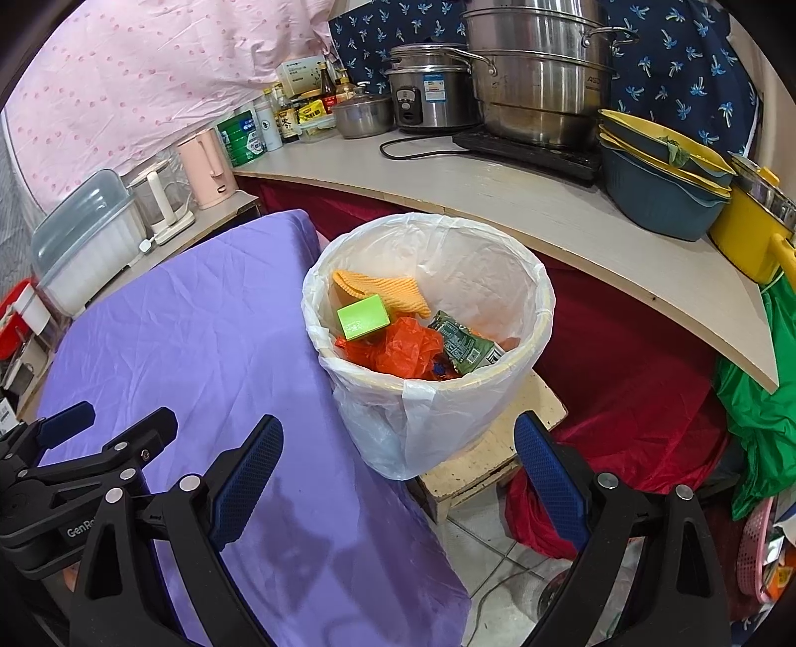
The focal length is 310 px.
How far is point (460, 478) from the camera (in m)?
0.409
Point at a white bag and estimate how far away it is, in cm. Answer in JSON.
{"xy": [471, 270], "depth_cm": 39.7}
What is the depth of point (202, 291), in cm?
39.3
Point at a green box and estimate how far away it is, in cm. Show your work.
Location: (366, 315)
Edges: (342, 326), (384, 308)
Span in pixels = √((384 − 342)² + (326 − 308)²) = 46 px
Real span ≈ 3.8 cm
Depth = focal length × real span ÷ span in pixels = 310 × 3.8 ÷ 46 = 25.6 cm
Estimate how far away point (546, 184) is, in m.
0.407
